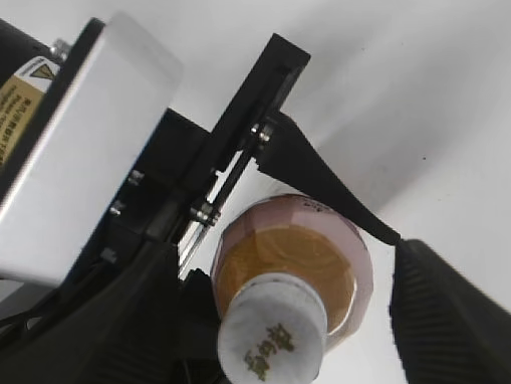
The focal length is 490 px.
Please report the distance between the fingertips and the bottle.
About 21 millimeters.
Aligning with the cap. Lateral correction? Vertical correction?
4 millimeters left, then 21 millimeters down.
